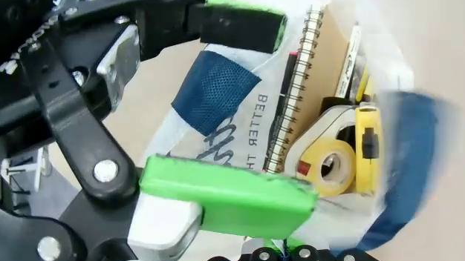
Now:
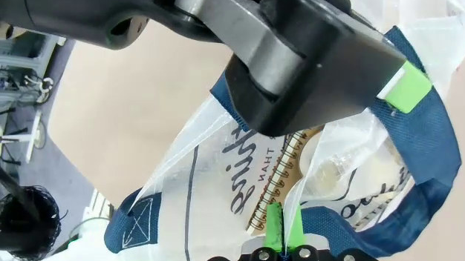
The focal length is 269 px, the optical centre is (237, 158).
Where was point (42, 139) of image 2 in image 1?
[48, 167]
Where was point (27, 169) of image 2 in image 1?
[38, 197]
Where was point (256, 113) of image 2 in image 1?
moved
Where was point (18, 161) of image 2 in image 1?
[27, 190]
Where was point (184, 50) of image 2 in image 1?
[161, 68]
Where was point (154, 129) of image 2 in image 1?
[143, 147]
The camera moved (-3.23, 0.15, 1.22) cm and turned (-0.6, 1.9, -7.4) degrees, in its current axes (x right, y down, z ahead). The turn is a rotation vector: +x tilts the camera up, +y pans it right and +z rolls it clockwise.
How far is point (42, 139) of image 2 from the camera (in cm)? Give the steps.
Same point in image 1: (48, 167)
Lens distortion: too large to triangulate
Estimated depth ≈ 138.5 cm
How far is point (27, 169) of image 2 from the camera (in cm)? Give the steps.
Same point in image 1: (38, 197)
Lens distortion: too large to triangulate
Estimated depth ≈ 143.3 cm
